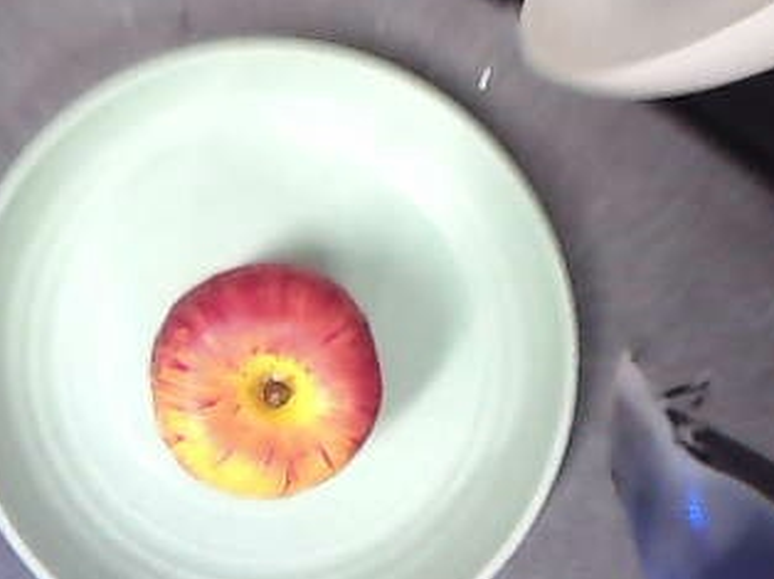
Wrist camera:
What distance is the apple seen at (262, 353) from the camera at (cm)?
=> 31.3
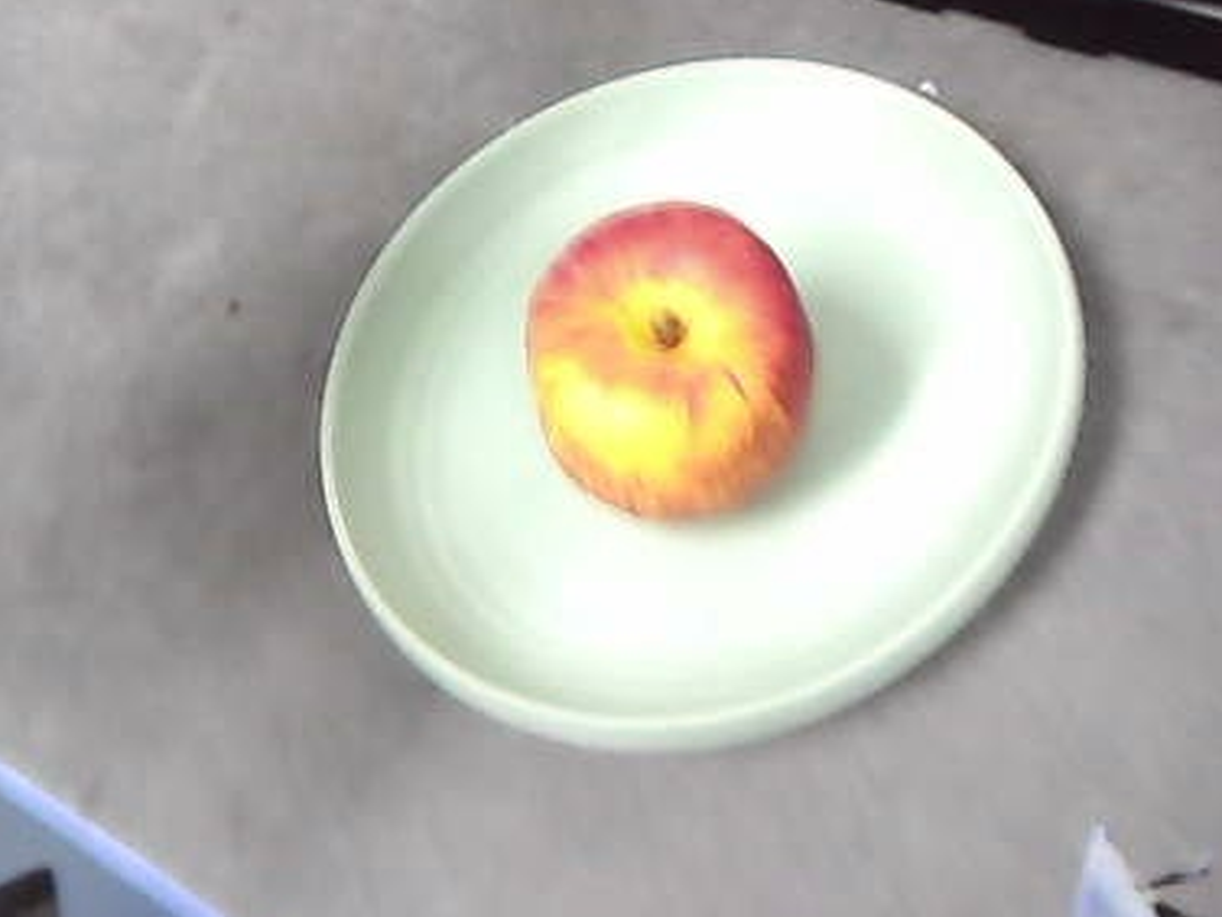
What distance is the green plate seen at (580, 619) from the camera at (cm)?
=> 38.5
